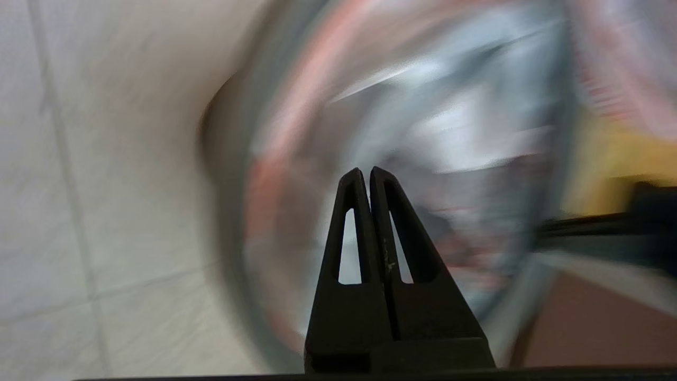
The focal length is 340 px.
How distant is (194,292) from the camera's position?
0.421m

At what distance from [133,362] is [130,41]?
352mm

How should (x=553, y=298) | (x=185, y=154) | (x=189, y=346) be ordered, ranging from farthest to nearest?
(x=553, y=298)
(x=189, y=346)
(x=185, y=154)

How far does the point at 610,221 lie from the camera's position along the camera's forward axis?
0.241m

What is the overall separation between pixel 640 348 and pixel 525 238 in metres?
1.019

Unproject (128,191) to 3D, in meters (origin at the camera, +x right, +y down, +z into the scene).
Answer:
(-0.214, -0.004, 0.346)

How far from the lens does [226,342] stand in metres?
0.469

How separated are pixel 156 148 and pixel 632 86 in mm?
625

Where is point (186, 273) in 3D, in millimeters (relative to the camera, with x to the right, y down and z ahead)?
(-182, 94, 407)

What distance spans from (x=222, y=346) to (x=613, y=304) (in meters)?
1.060

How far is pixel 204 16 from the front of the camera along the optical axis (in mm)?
343

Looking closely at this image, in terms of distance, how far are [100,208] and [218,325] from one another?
21.3 centimetres

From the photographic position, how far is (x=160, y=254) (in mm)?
382

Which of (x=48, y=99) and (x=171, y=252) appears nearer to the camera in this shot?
(x=48, y=99)

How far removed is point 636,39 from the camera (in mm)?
523

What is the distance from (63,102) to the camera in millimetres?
297

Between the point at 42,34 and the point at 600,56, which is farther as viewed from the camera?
the point at 600,56

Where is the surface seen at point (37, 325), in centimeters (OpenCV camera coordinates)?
(-29.3, 12.7, 33.2)

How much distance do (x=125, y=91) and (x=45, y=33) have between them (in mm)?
67

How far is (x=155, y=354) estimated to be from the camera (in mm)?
412

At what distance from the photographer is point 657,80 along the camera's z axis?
0.505 metres

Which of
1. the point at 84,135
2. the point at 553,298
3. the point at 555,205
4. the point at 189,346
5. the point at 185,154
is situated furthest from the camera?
the point at 553,298
